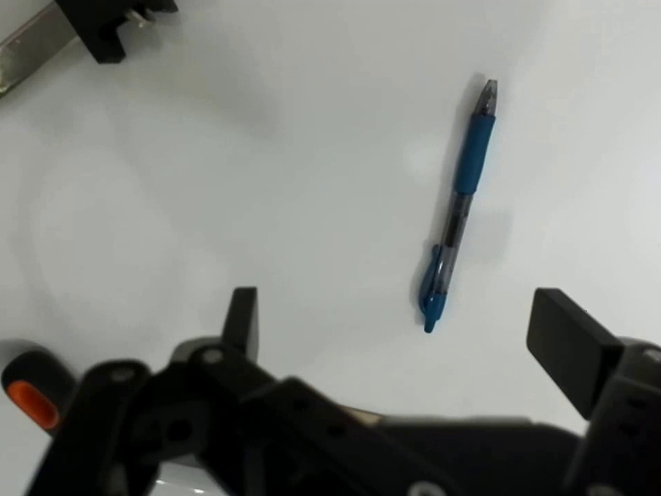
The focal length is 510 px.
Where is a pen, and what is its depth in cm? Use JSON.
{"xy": [438, 274], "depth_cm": 27.8}
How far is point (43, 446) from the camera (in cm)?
36.8
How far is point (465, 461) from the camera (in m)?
0.086
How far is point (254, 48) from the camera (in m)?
0.238
